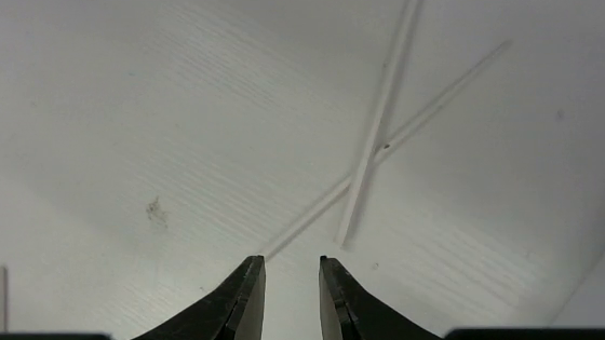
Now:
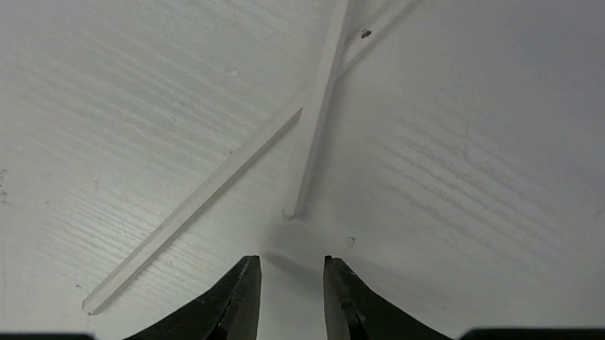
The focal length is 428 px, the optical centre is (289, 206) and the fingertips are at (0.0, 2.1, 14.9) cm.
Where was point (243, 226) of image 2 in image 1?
[310, 254]
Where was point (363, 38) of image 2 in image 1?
[385, 148]
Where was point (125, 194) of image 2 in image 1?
[240, 231]
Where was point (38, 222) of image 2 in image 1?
[183, 247]
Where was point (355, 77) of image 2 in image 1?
[381, 168]
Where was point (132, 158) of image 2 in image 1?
[247, 209]
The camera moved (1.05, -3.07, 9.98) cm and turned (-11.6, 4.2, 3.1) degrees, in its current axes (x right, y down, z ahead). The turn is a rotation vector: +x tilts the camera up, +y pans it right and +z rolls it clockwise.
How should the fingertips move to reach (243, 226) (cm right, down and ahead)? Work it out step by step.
Same point in image 1: (310, 254)
Lens distortion: small
Without the rotation = (310, 254) rotated by (11.6, -4.2, -3.1) degrees = (279, 167)
Shift in y = 167 - 226 = -59 px
Pixels from centre = 167 - 206 = -39 px
Depth = (focal length × move down - pixels from centre × move ahead) / shift = (428 × (-3.07) - (-39) × 9.98) / (-59) = (-1313.96 - (-389.22)) / (-59) = -924.74 / (-59) = 15.7 cm
Right of the camera = (x - centre x) × depth / focal length = (243 - 289) × 15.7 / 428 = -1.7 cm
Down from the camera = (y - centre y) × depth / focal length = (226 - 206) × 15.7 / 428 = 0.7 cm
From the fingertips = (right, down, depth) - fingertips = (-1.7, 0.7, 15.7) - (0.0, 2.1, 14.9) = (-1.7, -1.4, 0.8) cm
Between the fingers? maybe
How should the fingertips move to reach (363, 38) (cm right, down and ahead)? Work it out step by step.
Same point in image 1: (385, 148)
Lens distortion: small, but the point shifts too little to triangulate reliably
Estimated depth ≈ 13.4 cm
Right of the camera = (x - centre x) × depth / focal length = (363 - 289) × 13.4 / 428 = 2.3 cm
Down from the camera = (y - centre y) × depth / focal length = (38 - 206) × 13.4 / 428 = -5.3 cm
From the fingertips = (right, down, depth) - fingertips = (2.3, -5.3, 13.4) - (0.0, 2.1, 14.9) = (2.3, -7.4, -1.5) cm
Between the fingers? no
